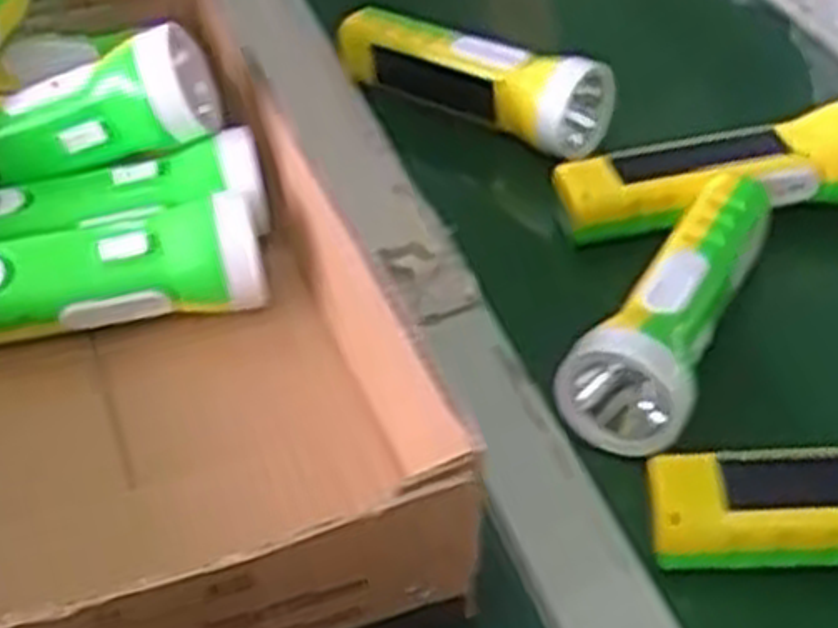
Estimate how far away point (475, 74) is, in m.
0.70
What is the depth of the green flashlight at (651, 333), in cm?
56.3
